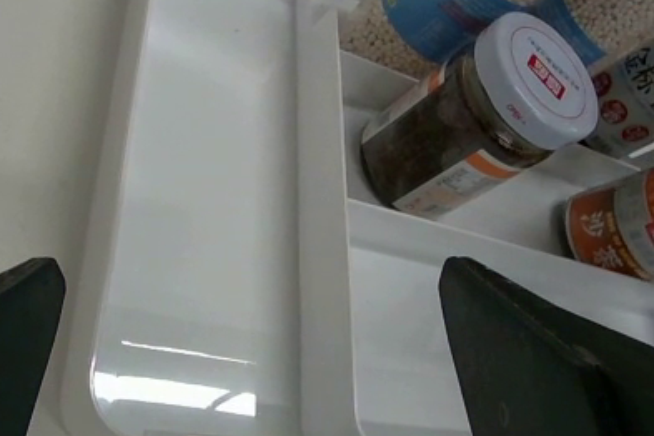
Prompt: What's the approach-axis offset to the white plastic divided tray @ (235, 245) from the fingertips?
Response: I'd say 0.080 metres.

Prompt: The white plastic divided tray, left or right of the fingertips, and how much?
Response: Maybe 0.010 metres to the left.

